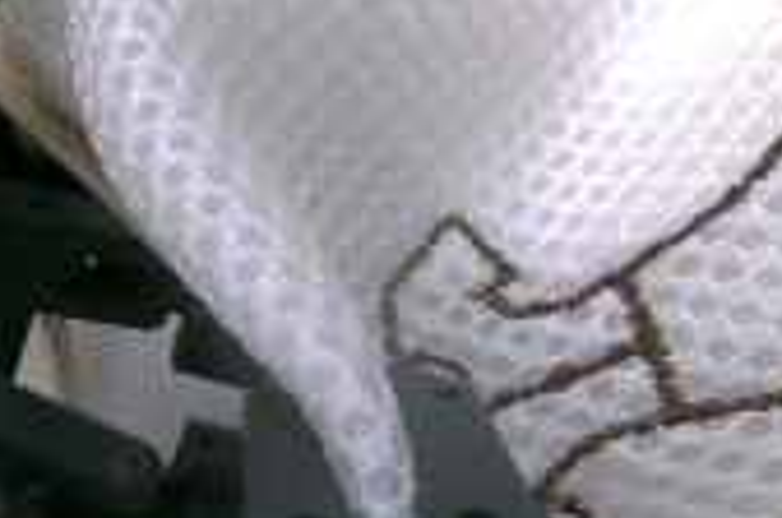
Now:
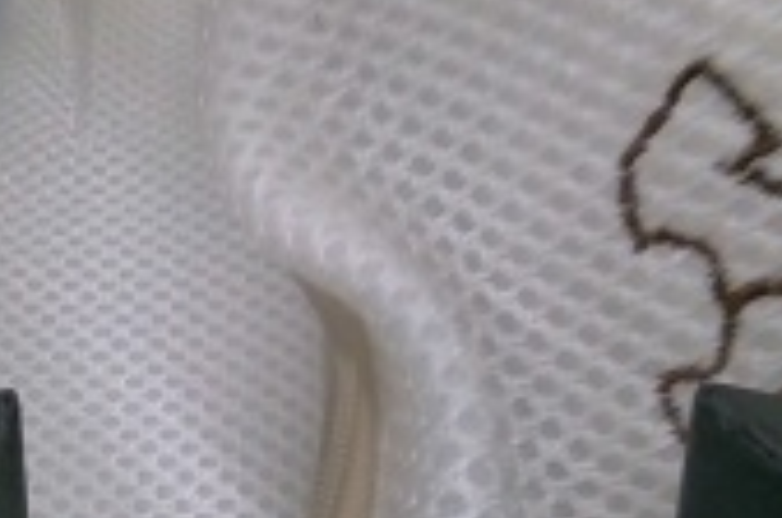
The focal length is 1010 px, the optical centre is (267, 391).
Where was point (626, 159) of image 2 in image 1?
moved
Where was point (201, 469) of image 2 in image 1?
out of view
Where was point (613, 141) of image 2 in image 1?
moved
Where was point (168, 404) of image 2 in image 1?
out of view
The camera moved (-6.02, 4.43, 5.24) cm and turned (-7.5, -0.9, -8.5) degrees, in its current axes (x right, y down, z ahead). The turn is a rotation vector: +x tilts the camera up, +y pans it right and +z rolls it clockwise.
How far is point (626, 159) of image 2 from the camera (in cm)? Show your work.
Match in image 1: it moved, so can't triangulate
Depth ≈ 10.8 cm
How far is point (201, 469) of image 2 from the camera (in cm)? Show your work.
Match in image 1: out of view, so can't triangulate
Depth ≈ 16.1 cm
